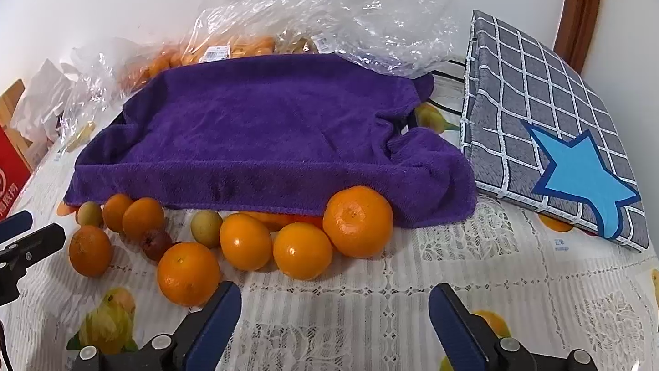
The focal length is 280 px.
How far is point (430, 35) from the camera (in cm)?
27.2
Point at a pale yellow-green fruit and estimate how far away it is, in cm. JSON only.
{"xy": [206, 222], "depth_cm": 17.0}
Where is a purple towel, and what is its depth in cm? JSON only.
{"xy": [274, 134], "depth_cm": 25.0}
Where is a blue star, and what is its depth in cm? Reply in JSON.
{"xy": [575, 175], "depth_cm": 19.3}
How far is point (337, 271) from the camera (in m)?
0.170
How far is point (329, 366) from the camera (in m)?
0.133
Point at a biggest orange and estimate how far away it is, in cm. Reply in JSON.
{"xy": [357, 216], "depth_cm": 15.6}
